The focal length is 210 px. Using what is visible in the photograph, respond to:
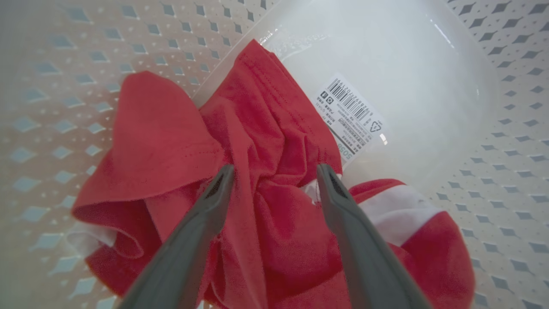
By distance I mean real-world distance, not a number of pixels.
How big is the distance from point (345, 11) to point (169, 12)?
0.460 feet

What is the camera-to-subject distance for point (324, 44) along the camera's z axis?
0.589 feet

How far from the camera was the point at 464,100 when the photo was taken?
0.16m

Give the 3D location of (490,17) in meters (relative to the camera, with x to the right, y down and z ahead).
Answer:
(0.149, -0.102, 0.132)

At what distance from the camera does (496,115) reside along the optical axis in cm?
14.0

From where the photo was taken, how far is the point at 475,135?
151 millimetres

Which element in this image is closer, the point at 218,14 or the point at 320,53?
the point at 218,14

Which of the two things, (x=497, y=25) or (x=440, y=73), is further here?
(x=440, y=73)

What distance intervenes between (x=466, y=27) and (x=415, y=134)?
8.7cm

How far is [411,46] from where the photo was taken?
0.17 metres

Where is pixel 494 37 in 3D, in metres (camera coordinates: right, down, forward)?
(0.156, -0.090, 0.136)

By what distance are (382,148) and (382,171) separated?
2.2 cm

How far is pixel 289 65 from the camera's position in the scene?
184 millimetres

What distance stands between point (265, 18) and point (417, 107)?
154 mm

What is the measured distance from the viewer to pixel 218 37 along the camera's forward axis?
6.56 inches

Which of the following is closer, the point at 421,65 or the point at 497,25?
the point at 497,25

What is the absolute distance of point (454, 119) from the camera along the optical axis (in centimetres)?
16.6

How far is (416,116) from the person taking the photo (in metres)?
0.18

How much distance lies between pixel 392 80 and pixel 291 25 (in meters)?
0.10

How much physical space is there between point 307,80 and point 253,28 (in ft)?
0.22

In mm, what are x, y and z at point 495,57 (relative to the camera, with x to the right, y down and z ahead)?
(161, -78, 141)
